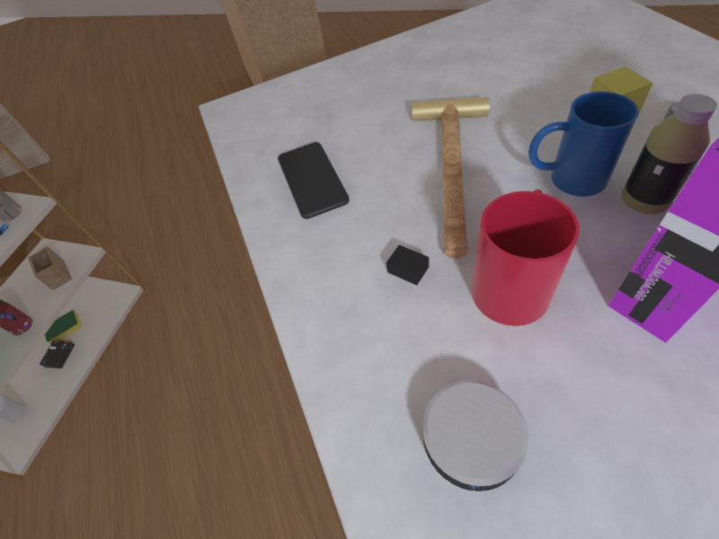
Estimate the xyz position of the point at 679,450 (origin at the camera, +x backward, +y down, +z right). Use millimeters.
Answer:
(-354, 149, 264)

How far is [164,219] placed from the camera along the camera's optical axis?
1.89 m

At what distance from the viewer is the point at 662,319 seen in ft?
1.28

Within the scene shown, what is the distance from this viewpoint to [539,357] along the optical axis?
0.42 metres

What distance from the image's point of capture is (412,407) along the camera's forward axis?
405 millimetres

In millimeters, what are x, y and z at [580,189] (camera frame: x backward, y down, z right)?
(-518, -96, 266)

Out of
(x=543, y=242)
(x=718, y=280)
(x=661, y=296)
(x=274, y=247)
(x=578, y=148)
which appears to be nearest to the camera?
(x=718, y=280)

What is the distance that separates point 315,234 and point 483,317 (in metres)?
0.23

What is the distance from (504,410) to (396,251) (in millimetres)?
207

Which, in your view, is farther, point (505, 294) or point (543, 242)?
point (543, 242)

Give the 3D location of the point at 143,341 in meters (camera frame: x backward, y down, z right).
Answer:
(-1.532, 0.258, -0.770)

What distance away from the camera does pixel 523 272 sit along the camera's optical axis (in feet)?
1.19

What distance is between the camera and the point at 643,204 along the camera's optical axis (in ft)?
1.60

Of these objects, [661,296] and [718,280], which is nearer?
[718,280]

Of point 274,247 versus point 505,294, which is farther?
point 274,247

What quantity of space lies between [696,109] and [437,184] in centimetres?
27.4

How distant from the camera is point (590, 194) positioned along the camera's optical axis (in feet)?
1.71

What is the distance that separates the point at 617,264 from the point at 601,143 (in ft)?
0.43

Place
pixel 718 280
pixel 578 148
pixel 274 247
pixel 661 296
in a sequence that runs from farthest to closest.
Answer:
pixel 274 247, pixel 578 148, pixel 661 296, pixel 718 280

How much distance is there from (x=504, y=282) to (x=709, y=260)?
0.485 feet

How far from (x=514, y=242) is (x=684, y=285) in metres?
0.15

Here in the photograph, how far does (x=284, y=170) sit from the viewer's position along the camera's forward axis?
2.031 ft

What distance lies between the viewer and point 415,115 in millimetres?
639
